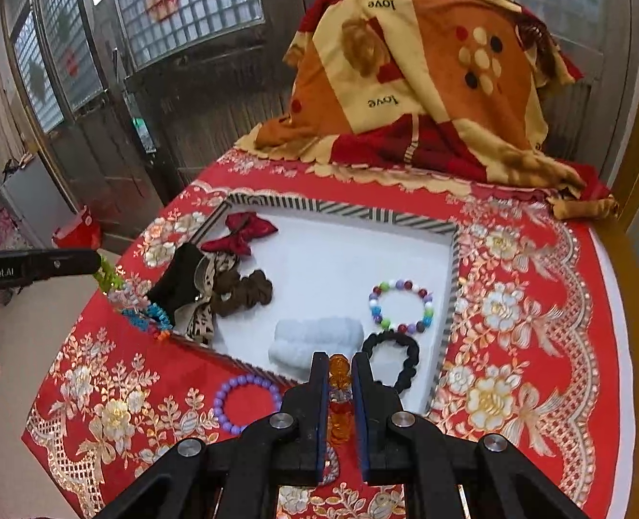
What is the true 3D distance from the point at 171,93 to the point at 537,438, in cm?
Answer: I get 131.2 centimeters.
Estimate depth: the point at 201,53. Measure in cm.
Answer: Somewhere near 73.7 centimeters.
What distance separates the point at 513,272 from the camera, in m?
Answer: Estimated at 0.310 meters.
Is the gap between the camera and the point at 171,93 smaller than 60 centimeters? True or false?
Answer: false
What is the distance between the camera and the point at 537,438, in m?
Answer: 0.178 meters, roughly.
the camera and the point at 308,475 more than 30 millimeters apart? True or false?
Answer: true
